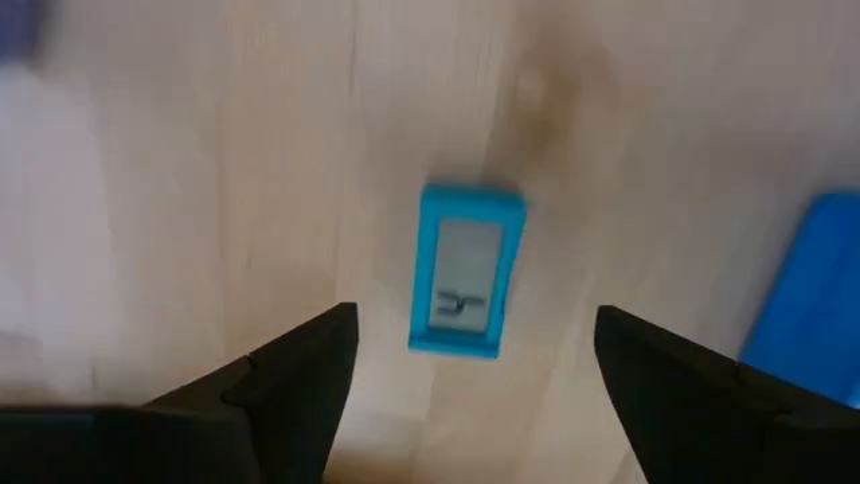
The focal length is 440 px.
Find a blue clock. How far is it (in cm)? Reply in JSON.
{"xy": [473, 215], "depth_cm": 14.9}
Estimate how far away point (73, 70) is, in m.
0.148
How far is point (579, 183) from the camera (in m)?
0.148
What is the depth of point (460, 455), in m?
0.207
